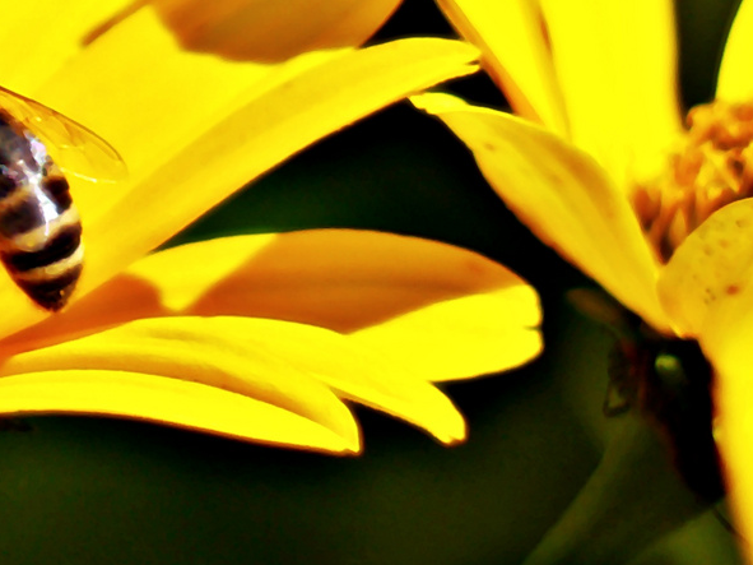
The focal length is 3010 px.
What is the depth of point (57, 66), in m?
0.138
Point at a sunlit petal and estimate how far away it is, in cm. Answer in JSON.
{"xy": [334, 296], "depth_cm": 12.5}
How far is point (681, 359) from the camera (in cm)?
12.3
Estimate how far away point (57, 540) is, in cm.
17.9
